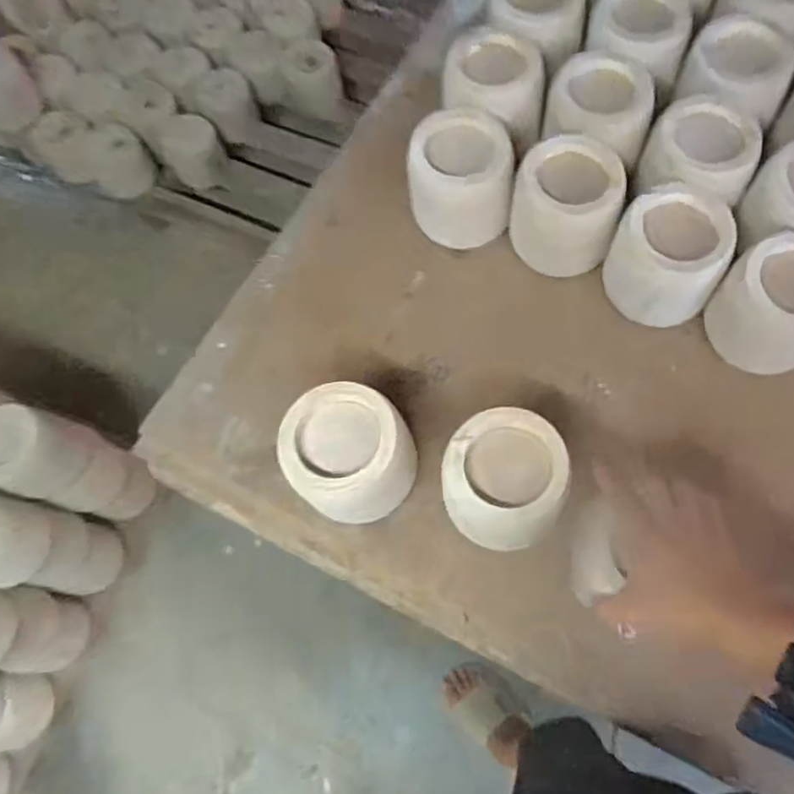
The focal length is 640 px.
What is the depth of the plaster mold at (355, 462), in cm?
69.4
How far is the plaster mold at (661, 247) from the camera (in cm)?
76.0
